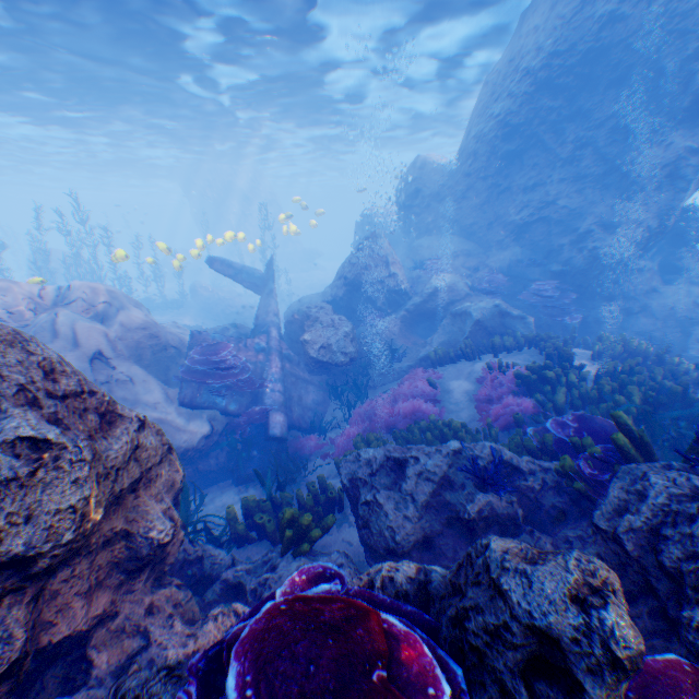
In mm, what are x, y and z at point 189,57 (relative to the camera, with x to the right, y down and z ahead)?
(-7075, -12918, 15453)

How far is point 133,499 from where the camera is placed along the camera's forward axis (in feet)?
10.7

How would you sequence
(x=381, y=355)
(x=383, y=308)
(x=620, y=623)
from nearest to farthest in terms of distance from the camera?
(x=620, y=623), (x=381, y=355), (x=383, y=308)

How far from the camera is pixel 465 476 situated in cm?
448

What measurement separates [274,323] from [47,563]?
1058 centimetres

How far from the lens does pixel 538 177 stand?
13.5 meters

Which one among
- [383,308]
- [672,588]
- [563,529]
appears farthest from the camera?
[383,308]

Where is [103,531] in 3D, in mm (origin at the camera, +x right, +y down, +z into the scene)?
(-2059, 1520, 2922)

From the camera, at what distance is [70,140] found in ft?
90.3

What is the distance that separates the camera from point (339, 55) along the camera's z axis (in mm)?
15844

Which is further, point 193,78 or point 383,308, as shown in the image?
point 193,78

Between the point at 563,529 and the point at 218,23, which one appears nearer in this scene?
the point at 563,529

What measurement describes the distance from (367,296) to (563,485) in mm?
11202

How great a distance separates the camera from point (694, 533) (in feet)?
7.95

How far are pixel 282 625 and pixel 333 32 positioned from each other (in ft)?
61.1

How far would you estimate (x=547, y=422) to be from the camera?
18.2 feet

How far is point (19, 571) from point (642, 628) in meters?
4.19

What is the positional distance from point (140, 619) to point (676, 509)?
15.1 ft

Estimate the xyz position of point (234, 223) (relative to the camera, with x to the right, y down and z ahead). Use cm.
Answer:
(-1345, -1472, 4078)

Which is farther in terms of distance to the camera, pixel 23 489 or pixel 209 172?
pixel 209 172

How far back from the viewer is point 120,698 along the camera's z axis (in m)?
2.06

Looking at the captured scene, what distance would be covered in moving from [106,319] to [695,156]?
1765 cm

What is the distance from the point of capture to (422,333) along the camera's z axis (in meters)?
15.3
